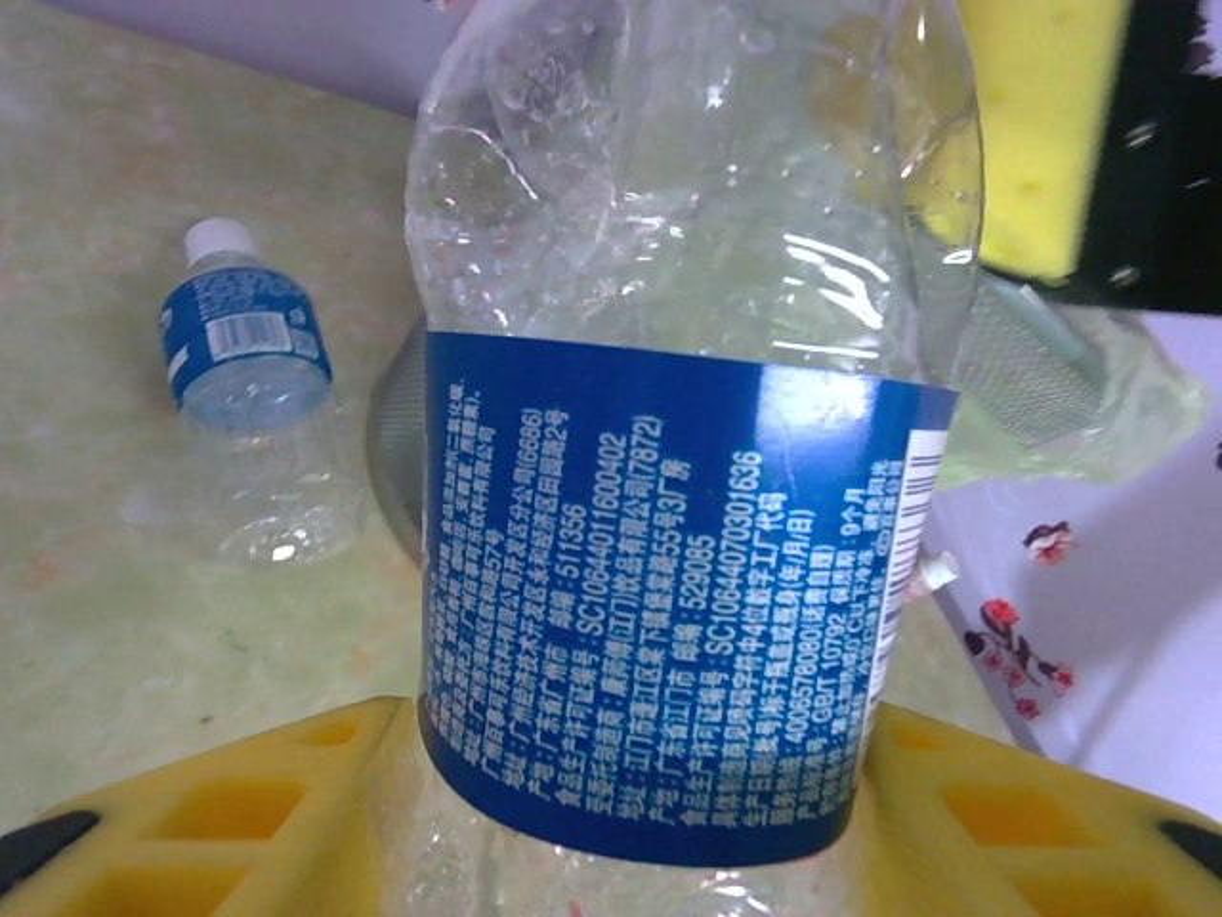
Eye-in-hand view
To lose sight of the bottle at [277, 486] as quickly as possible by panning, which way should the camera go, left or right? Right
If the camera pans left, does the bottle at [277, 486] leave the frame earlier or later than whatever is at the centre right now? Later
